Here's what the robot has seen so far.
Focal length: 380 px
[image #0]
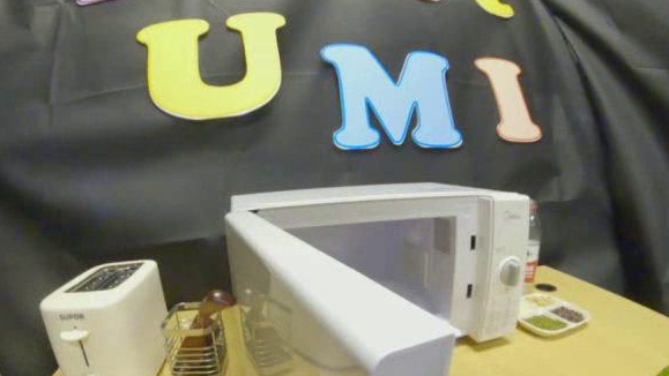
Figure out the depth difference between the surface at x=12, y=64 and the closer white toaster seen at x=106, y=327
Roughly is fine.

25 cm.

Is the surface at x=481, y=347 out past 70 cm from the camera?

No.

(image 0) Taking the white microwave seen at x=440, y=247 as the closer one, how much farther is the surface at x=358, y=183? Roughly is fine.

31 cm.

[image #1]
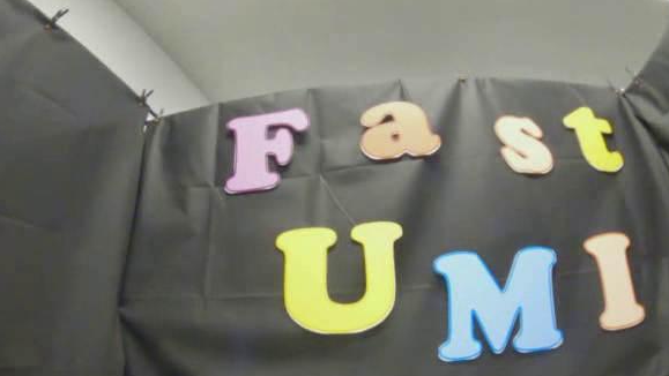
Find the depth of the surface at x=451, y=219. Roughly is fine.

104 cm.

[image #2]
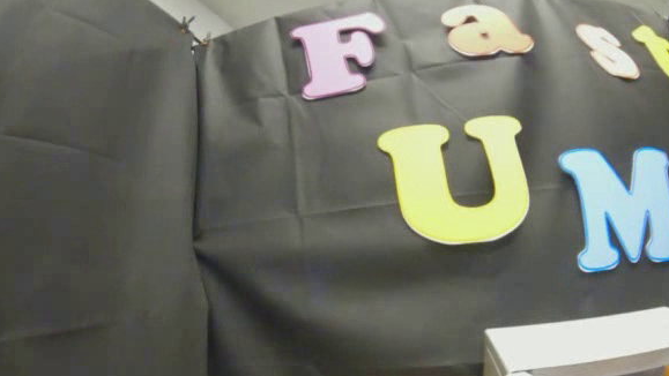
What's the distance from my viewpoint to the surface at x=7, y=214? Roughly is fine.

44 cm.

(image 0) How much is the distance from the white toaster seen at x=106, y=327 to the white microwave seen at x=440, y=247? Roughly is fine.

51 cm.

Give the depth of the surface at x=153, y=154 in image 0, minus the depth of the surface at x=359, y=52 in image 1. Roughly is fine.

-181 cm.

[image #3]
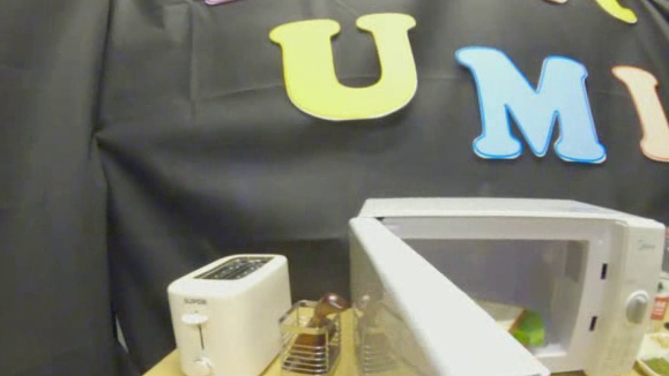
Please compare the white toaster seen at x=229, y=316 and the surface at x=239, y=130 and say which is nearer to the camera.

The white toaster seen at x=229, y=316.

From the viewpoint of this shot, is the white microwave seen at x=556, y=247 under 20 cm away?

No.

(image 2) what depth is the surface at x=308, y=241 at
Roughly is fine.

84 cm.

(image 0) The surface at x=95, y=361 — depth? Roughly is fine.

35 cm.

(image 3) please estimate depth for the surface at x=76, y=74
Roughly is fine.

77 cm.

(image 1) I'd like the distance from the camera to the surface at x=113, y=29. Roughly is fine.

191 cm.

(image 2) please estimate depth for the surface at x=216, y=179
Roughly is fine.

96 cm.

